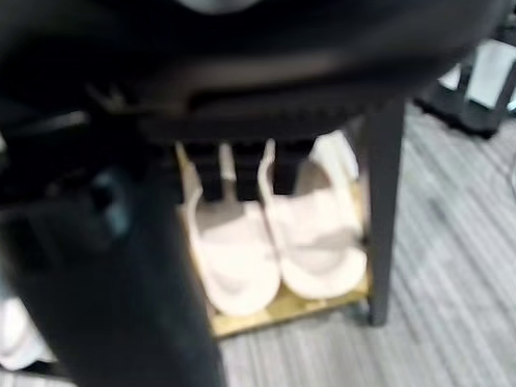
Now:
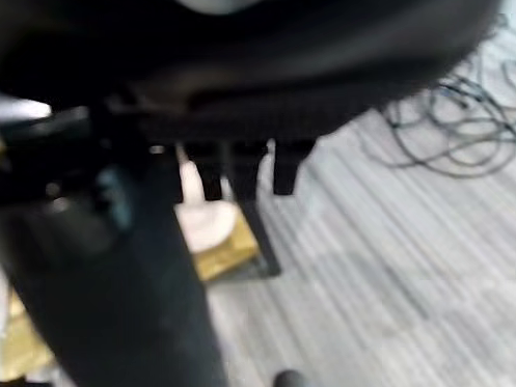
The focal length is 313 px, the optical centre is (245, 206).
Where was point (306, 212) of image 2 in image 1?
[425, 259]
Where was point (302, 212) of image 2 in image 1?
[420, 258]
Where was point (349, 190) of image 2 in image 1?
[484, 240]
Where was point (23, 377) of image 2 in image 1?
hidden
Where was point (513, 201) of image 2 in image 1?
out of view
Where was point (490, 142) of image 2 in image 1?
out of view
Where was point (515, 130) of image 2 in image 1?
out of view
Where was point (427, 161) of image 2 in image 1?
out of view
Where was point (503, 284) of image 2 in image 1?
out of view
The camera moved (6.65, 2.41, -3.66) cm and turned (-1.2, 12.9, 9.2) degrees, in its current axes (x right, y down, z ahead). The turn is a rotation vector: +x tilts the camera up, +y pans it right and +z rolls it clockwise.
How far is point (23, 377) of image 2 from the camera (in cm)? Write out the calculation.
Same point in image 1: hidden, so can't triangulate
Depth by eye ≈ 57.4 cm
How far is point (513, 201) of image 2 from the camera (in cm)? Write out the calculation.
Same point in image 1: out of view, so can't triangulate
Depth by eye ≈ 57.4 cm
